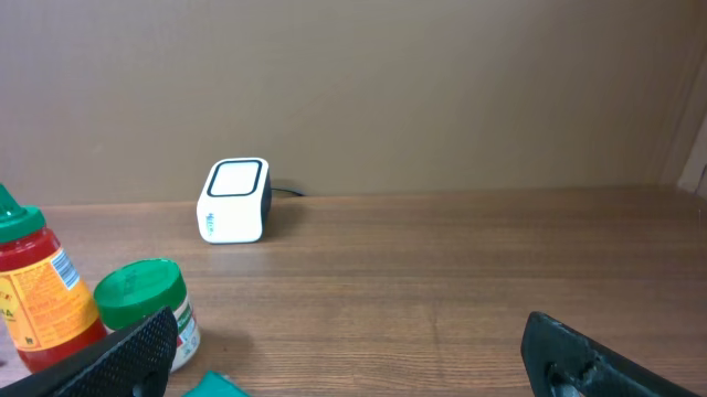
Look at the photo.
The TCP must translate sideways to align with the round green-lidded jar at x=144, y=287, by 6.6 inches left.
From the hand's current position, the sauce bottle at x=48, y=304 is to the left.
In the gripper's forward direction, the gap from the tips to the round green-lidded jar at x=144, y=287 measures 6.3 inches.
The forward offset of the sauce bottle at x=48, y=304 from the gripper's fingertips along the tool axis is 5.5 inches.
